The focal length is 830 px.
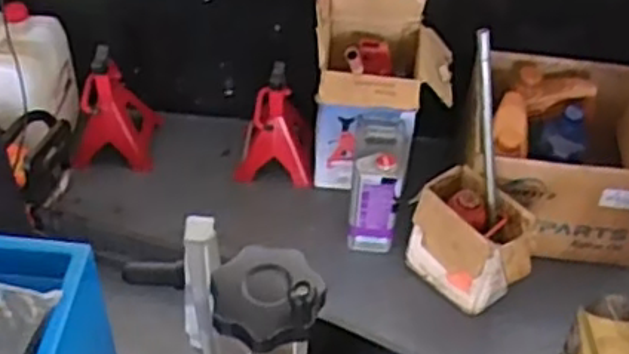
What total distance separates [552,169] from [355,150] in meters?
0.392

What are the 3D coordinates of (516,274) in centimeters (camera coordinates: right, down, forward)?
(38.2, 18.5, 154.7)

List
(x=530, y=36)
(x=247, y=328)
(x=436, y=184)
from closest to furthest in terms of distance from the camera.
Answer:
(x=247, y=328), (x=436, y=184), (x=530, y=36)

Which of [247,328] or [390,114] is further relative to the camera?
[390,114]

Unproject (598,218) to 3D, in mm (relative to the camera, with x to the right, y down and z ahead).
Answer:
(576, 84, 1659)

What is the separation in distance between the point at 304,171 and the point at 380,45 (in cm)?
32.7

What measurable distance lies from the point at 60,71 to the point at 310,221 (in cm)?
62.1

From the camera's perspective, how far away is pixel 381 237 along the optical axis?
67.12 inches

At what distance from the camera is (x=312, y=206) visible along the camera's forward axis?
6.180 ft

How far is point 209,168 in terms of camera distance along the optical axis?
1948mm

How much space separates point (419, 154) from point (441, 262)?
0.860ft

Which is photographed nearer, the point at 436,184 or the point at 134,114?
the point at 436,184

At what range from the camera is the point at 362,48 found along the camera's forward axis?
174.0cm

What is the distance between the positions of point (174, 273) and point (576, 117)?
4.061 ft

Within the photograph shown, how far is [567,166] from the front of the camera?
1588 millimetres

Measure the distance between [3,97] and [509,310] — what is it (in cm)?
107.9

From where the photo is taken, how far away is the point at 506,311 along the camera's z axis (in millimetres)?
1686

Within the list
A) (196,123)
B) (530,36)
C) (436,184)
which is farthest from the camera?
(196,123)

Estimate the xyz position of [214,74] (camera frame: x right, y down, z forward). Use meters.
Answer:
(-0.224, -0.229, 1.892)

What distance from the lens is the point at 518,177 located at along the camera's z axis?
1.619 meters

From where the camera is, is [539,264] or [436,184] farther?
[539,264]

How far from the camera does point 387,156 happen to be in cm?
164.6

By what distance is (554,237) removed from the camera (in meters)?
1.697
